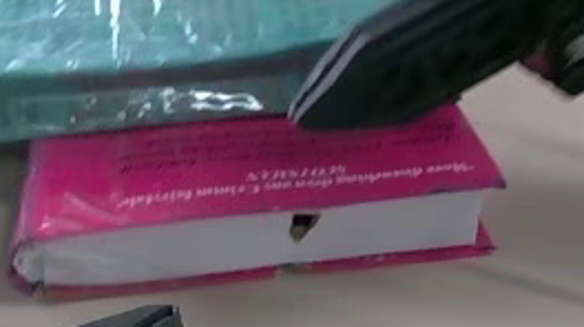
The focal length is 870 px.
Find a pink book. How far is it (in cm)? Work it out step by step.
Location: (231, 197)
Edges: (18, 221), (498, 172)
Size in the image = sqrt((498 - 18)^2 + (221 - 172)^2) = 482 px
Actual size ≈ 15.4 cm
Distance from the camera = focal length * actual size / size in the image = 870 * 15.4 / 482 = 27.8 cm
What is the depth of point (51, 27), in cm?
31.0
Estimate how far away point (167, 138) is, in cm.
29.9
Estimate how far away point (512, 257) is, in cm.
30.0
